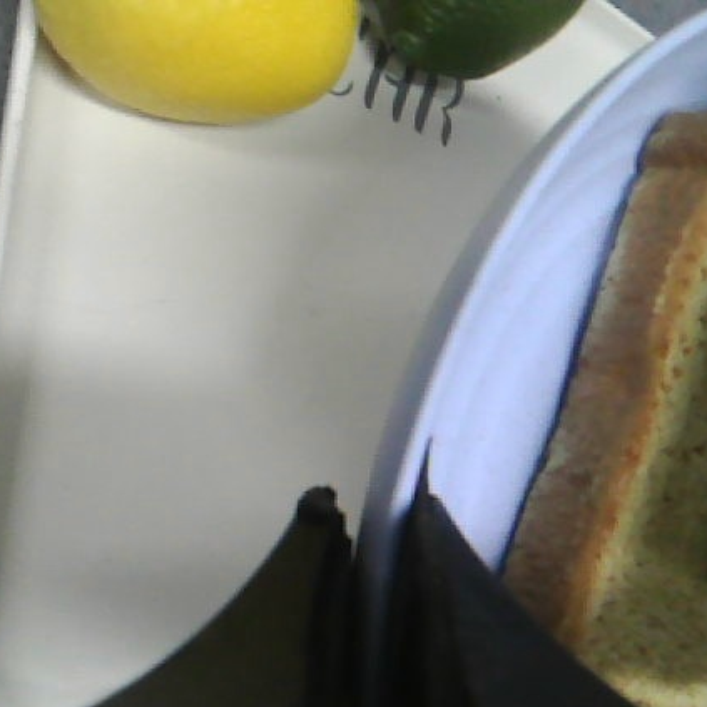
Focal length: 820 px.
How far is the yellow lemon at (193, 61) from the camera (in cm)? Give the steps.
Actual span ≈ 6.4 cm
Edge pixels: (66, 61), (346, 61)
Apparent span = 346 - 66 = 280 px
Depth = focal length · actual span / apparent span = 820 · 6.4 / 280 = 18.7 cm
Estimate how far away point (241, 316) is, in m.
0.220
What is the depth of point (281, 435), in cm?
22.3
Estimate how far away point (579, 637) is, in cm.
14.0
